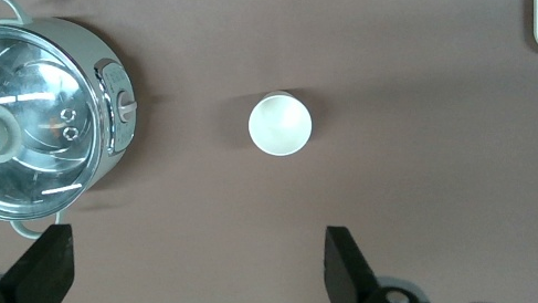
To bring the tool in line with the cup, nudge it right.
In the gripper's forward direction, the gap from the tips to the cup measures three hundred sixty-nine millimetres.
